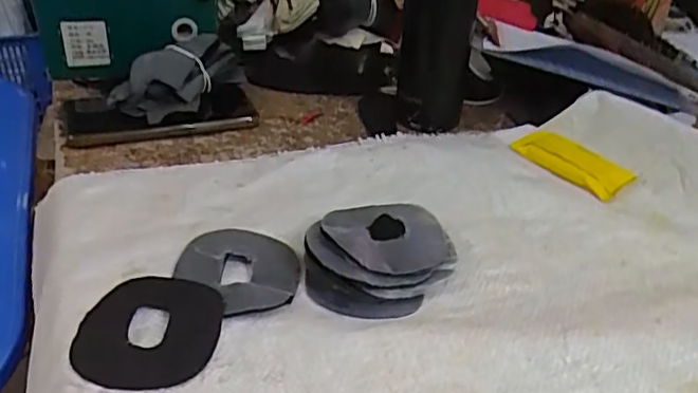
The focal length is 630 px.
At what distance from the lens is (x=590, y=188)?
0.522 metres

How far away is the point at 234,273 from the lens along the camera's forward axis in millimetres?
401

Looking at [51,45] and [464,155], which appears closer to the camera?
[464,155]

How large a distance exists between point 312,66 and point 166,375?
43.0cm

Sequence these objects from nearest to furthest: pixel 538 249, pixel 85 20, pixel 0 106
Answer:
pixel 538 249 < pixel 85 20 < pixel 0 106

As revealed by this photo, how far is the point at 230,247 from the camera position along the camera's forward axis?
0.414 metres

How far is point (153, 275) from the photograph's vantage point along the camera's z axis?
391 mm

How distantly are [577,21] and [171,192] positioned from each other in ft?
1.738

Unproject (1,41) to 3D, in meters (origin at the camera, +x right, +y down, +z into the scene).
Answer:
(-0.912, -0.407, 1.642)

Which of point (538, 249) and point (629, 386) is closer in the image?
point (629, 386)

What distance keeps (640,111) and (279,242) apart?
353 mm

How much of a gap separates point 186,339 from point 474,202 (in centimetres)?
24.8

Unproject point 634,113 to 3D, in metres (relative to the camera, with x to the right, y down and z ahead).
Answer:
(0.257, -0.075, 0.563)

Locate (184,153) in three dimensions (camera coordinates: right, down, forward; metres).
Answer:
(-0.138, -0.036, 0.524)

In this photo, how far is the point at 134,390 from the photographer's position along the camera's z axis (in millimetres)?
320

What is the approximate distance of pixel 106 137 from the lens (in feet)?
1.717

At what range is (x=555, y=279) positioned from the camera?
1.398 ft

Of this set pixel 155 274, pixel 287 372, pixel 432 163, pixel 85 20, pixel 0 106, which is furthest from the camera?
pixel 0 106

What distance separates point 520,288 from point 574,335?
0.190 ft

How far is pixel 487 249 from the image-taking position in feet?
1.484

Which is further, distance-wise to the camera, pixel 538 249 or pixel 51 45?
pixel 51 45

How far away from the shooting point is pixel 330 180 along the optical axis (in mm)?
510

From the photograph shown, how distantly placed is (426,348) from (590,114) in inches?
13.23
